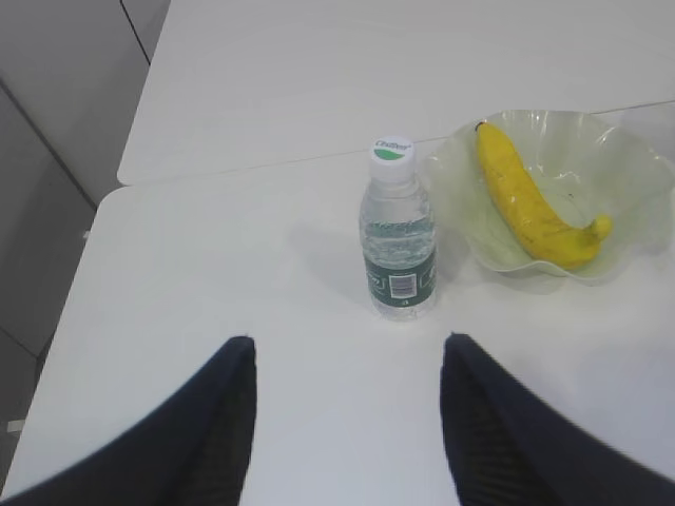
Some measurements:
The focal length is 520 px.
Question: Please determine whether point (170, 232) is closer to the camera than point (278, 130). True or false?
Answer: True

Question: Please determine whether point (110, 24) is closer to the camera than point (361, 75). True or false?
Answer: False

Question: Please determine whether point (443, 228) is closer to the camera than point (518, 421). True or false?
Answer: False

